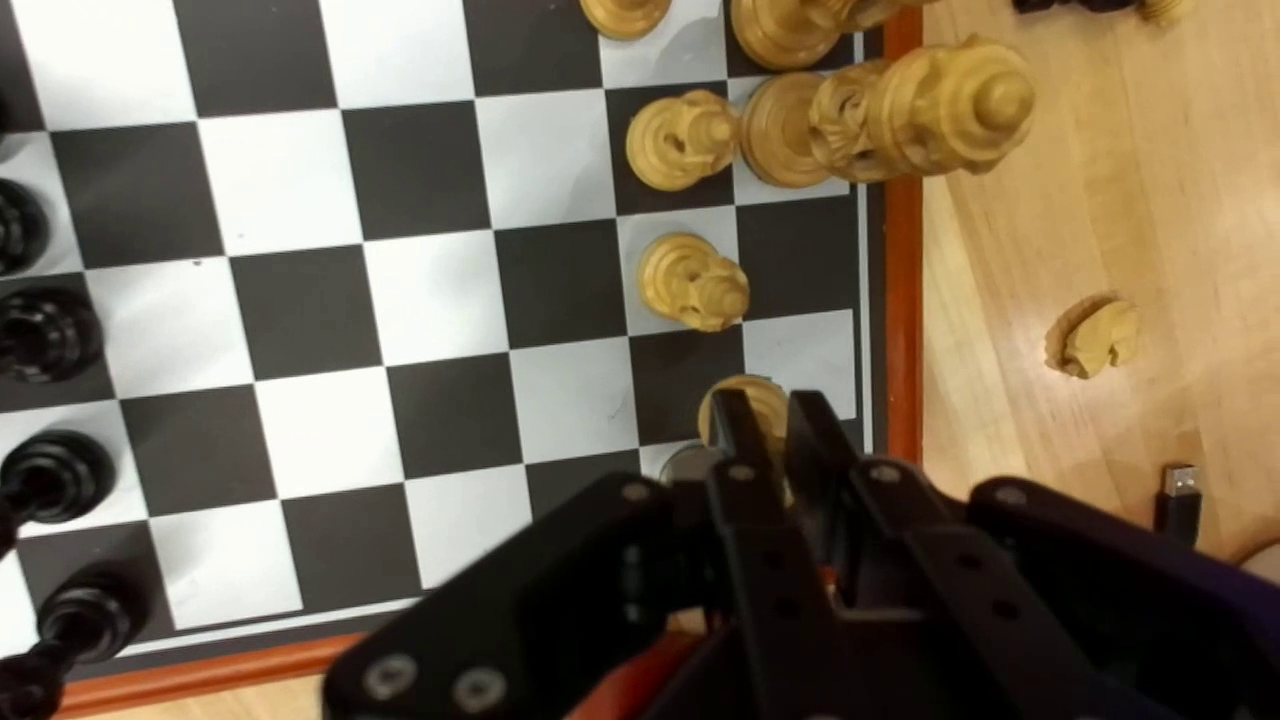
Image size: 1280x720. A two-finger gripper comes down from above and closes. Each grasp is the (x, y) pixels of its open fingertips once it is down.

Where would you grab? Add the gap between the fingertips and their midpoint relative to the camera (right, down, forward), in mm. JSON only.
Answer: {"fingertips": [[908, 2], [926, 223]], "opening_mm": 49, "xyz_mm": [63, -56, 167]}

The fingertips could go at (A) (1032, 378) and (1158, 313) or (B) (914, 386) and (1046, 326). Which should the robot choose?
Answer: A

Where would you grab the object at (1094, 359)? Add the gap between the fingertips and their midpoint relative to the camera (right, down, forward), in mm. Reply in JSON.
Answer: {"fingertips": [[1084, 281], [1103, 388]], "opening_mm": 48, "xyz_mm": [184, -10, 298]}

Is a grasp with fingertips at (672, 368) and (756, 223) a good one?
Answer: Yes

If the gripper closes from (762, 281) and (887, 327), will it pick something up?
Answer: No

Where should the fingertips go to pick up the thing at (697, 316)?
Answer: [[667, 356], [734, 220]]

